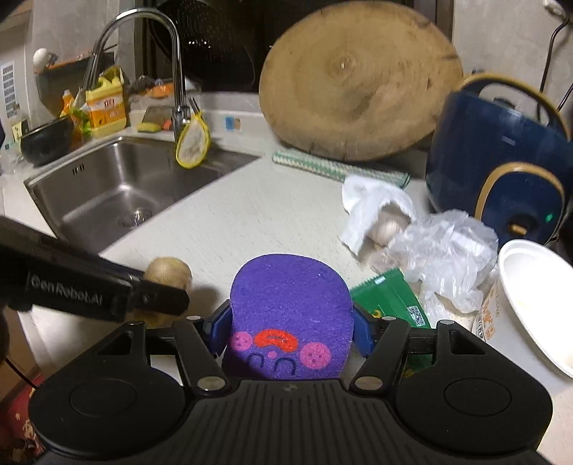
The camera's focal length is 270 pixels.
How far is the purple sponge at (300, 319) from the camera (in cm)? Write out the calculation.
Real size ≈ 5.5 cm
Edge pixels: (232, 312), (353, 325)
Apparent size = √((353 - 232)² + (325 - 312)²) = 122 px
Depth = focal length · real size / apparent size = 270 · 5.5 / 122 = 12.2 cm
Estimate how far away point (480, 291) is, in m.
0.196
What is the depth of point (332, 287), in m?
0.133
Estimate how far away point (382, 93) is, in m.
0.368
